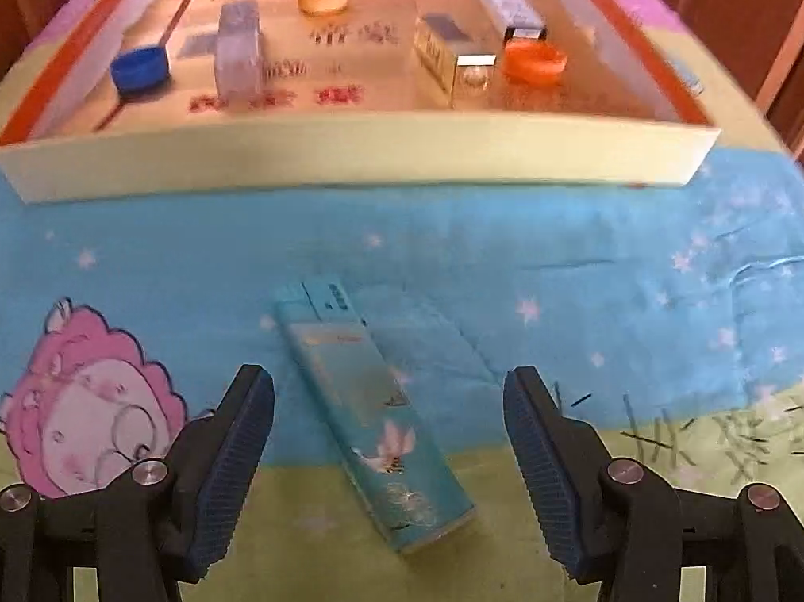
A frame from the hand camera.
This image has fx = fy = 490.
Of the blue cap seen at x=138, y=71 and the teal lighter seen at x=416, y=501, the more remote from the camera is the blue cap.
The scene depth at the orange-rimmed shallow box seen at x=359, y=128 is 15.8 centimeters.
As the crow flies, the teal lighter seen at x=416, y=501 to the orange-rimmed shallow box seen at x=359, y=128 is 11.4 centimeters.
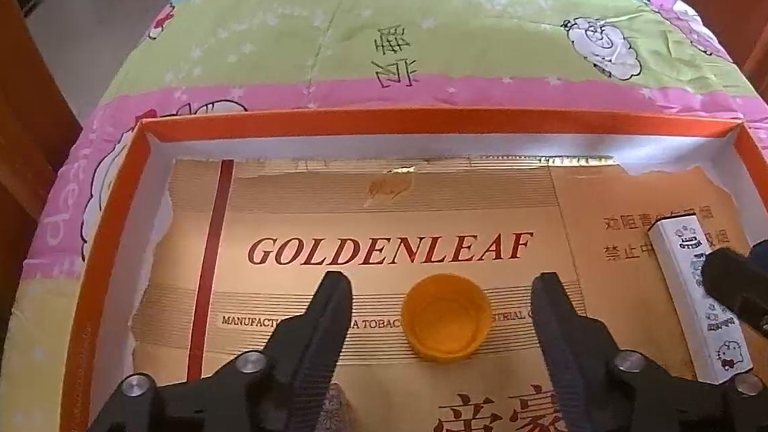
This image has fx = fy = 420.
The scene depth at the yellow-orange cap seen at x=446, y=318 is 13.7 centimeters.
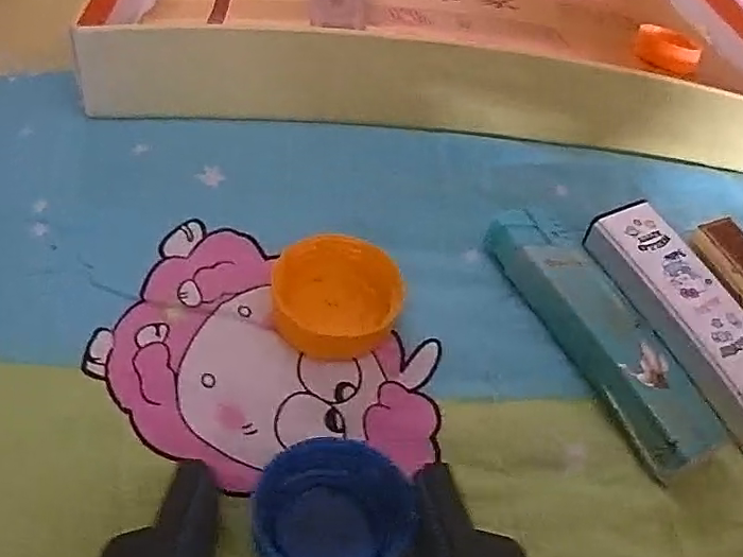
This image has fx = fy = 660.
The scene depth at the blue cap seen at x=333, y=523 is 11.9 centimeters.
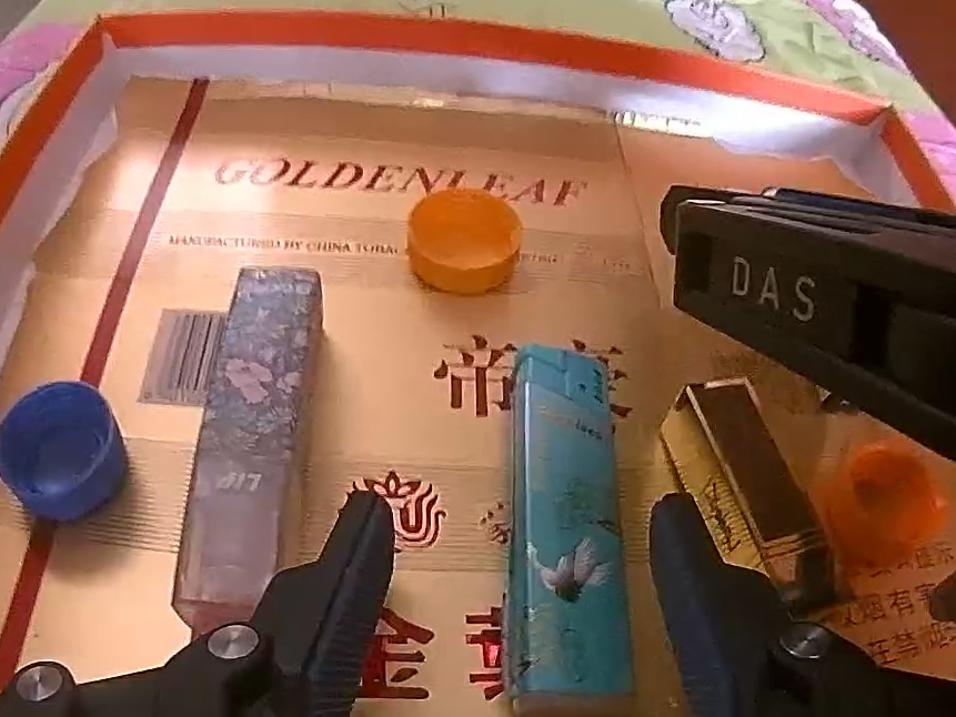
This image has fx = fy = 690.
The scene depth at the blue cap seen at x=60, y=451 is 12.2 centimeters.
